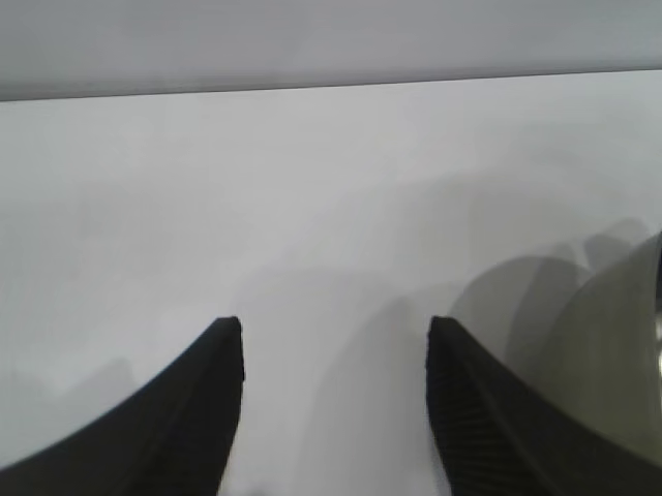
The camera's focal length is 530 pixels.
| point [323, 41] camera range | 0.32 m |
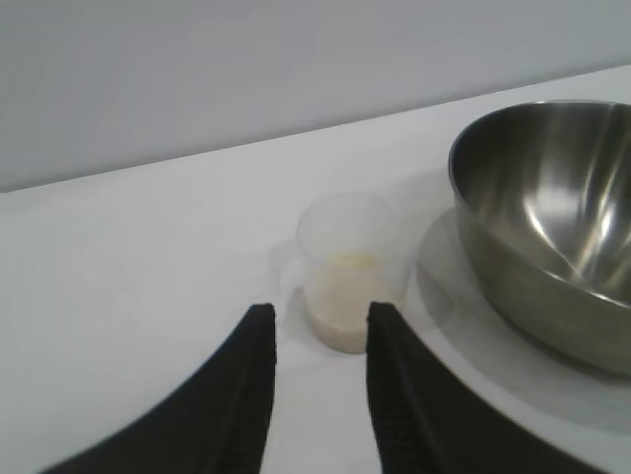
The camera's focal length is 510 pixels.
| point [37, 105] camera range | 0.42 m |
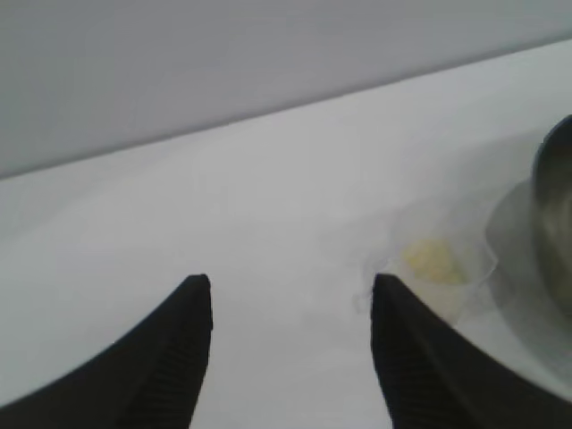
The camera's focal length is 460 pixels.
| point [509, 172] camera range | 0.43 m |
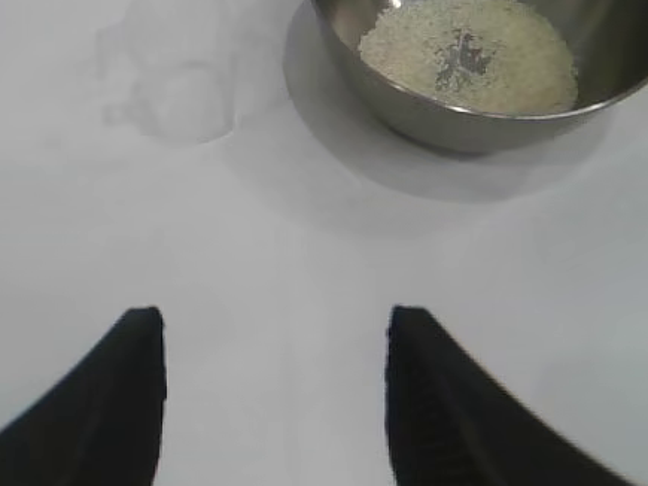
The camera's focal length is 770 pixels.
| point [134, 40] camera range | 0.49 m |
